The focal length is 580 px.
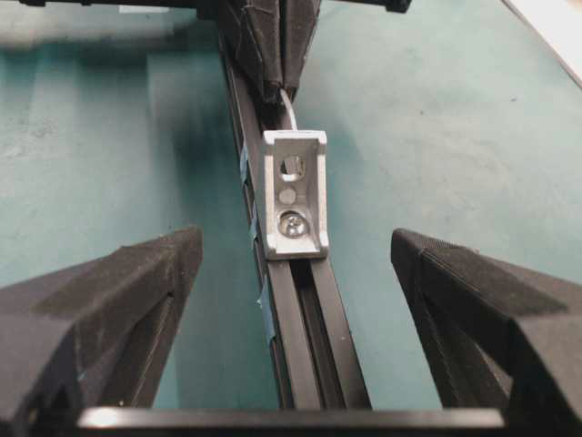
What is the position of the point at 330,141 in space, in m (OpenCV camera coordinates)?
(0.024, -0.035, 0.277)

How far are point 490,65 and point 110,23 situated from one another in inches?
8.78

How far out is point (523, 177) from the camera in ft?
0.90

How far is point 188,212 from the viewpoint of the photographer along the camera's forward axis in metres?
0.23

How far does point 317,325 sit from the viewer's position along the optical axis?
16.4 cm

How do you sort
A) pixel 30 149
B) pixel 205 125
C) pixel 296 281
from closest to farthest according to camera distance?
pixel 296 281
pixel 30 149
pixel 205 125

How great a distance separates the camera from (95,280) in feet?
0.37

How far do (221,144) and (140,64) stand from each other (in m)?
0.08

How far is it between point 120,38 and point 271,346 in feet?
0.72

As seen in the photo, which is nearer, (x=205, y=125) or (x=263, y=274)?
(x=263, y=274)

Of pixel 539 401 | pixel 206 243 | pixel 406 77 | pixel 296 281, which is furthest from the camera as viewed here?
pixel 406 77

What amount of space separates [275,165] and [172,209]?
0.07 metres

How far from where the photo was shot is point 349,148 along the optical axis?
27.4 cm

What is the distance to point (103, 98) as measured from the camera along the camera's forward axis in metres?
0.28

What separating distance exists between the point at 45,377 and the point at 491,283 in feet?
0.26

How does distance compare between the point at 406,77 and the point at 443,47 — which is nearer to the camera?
the point at 406,77

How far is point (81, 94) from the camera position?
28.0 cm

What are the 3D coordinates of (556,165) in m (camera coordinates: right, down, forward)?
(0.134, -0.024, 0.282)

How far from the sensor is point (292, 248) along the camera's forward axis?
0.568 ft

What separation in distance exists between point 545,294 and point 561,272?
0.487 ft

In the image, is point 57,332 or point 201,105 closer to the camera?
point 57,332

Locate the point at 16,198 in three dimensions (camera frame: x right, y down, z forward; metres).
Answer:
(-0.105, -0.007, 0.228)

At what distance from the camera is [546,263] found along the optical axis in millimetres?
236
